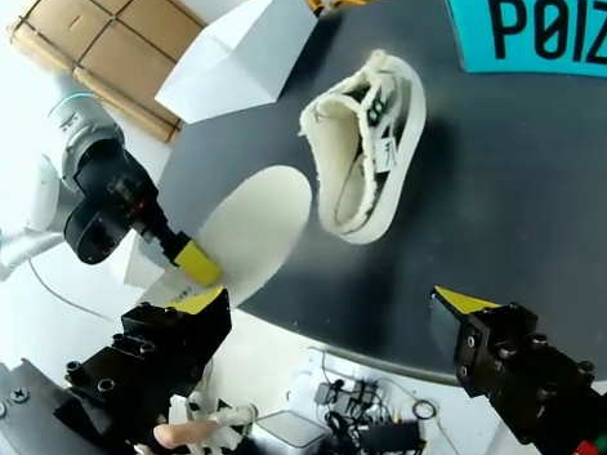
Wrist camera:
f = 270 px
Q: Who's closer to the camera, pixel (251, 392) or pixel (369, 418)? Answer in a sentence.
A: Of pixel (251, 392) and pixel (369, 418), the one in front from the camera's view is pixel (369, 418).
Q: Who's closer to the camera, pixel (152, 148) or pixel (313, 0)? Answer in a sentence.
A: Of pixel (152, 148) and pixel (313, 0), the one in front from the camera's view is pixel (152, 148).
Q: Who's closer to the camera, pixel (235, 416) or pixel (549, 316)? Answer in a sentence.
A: Of pixel (235, 416) and pixel (549, 316), the one in front from the camera's view is pixel (549, 316).
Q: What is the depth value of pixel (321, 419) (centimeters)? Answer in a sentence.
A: Pixel (321, 419) lies at roughly 87.1 cm from the camera.
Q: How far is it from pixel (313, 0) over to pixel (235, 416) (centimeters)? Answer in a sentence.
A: Going straight from pixel (313, 0) to pixel (235, 416) covers 296.4 cm.
